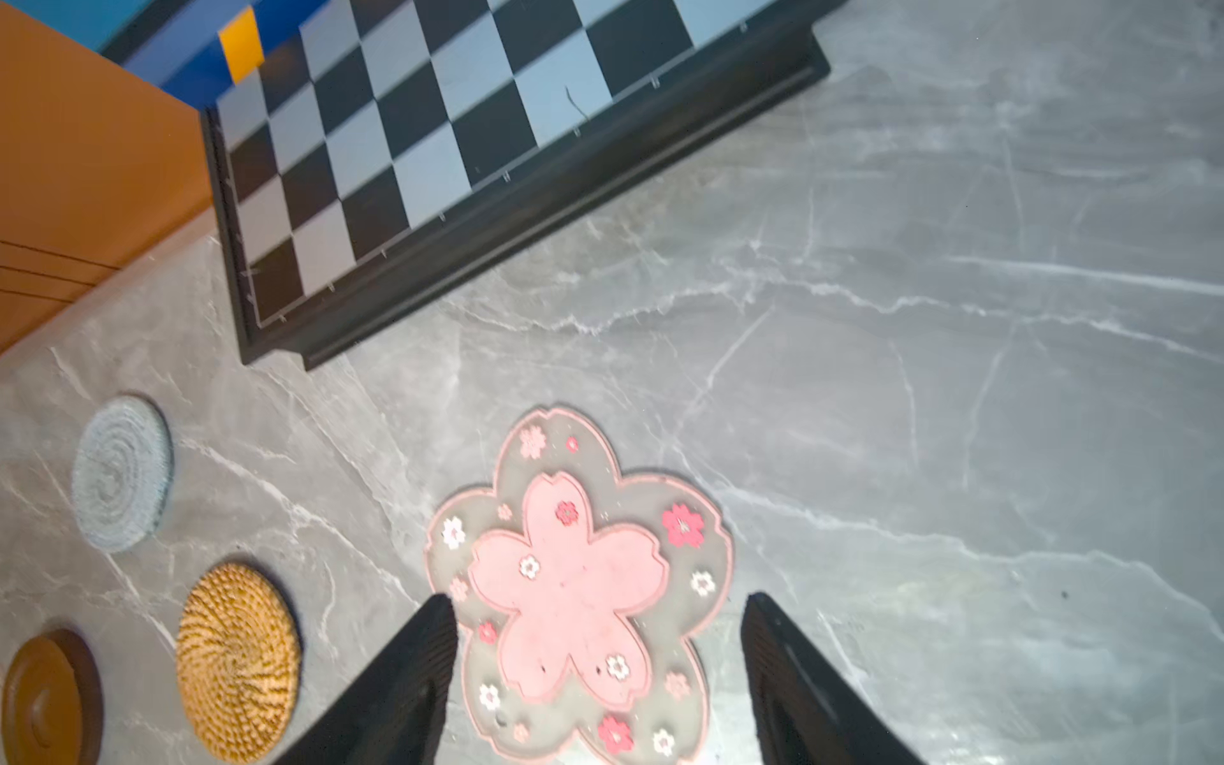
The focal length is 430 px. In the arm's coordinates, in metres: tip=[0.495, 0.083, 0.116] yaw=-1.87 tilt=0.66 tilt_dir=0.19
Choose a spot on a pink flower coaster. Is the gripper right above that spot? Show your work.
Pink flower coaster: at (580, 559)
Going straight down, the gripper lands at: (671, 515)
Error right in the picture ≈ -0.044 m
Error up in the picture ≈ -0.021 m
Picture right, in the arm's axes = (cos(yaw), sin(yaw)) = (cos(-1.87), sin(-1.87)) = (-0.295, -0.956)
Picture up, in the arm's axes = (-sin(yaw), cos(yaw)) = (0.956, -0.295)
Move = error right * picture right + error up * picture up = -0.044 * (-0.295, -0.956) + (-0.021) * (0.956, -0.295) = (-0.007, 0.048) m
Target = tip + move = (0.495, 0.083) + (-0.007, 0.048) = (0.488, 0.131) m
Length of the move = sqrt((-0.007)^2 + 0.048^2) = 0.049 m
Lined up (within 0.02 m)? 0.049 >= 0.02, so no
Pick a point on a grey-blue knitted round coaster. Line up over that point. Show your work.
Grey-blue knitted round coaster: at (125, 455)
Going straight down, the gripper lands at: (671, 515)
Error right in the picture ≈ -0.394 m
Error up in the picture ≈ 0.016 m
Picture right, in the arm's axes = (cos(yaw), sin(yaw)) = (cos(-1.87), sin(-1.87)) = (-0.295, -0.956)
Picture up, in the arm's axes = (-sin(yaw), cos(yaw)) = (0.956, -0.295)
Move = error right * picture right + error up * picture up = -0.394 * (-0.295, -0.956) + 0.016 * (0.956, -0.295) = (0.132, 0.372) m
Target = tip + move = (0.495, 0.083) + (0.132, 0.372) = (0.627, 0.455) m
Length of the move = sqrt(0.132^2 + 0.372^2) = 0.395 m
Lined up before moving (within 0.02 m)? 0.395 >= 0.02, so no
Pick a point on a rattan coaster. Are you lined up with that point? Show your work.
Rattan coaster: at (240, 651)
Going straight down, the gripper lands at: (671, 515)
Error right in the picture ≈ -0.264 m
Error up in the picture ≈ -0.091 m
Picture right, in the arm's axes = (cos(yaw), sin(yaw)) = (cos(-1.87), sin(-1.87)) = (-0.295, -0.956)
Picture up, in the arm's axes = (-sin(yaw), cos(yaw)) = (0.956, -0.295)
Move = error right * picture right + error up * picture up = -0.264 * (-0.295, -0.956) + (-0.091) * (0.956, -0.295) = (-0.009, 0.279) m
Target = tip + move = (0.495, 0.083) + (-0.009, 0.279) = (0.486, 0.362) m
Length of the move = sqrt((-0.009)^2 + 0.279^2) = 0.279 m
Lined up (within 0.02 m)? 0.279 >= 0.02, so no
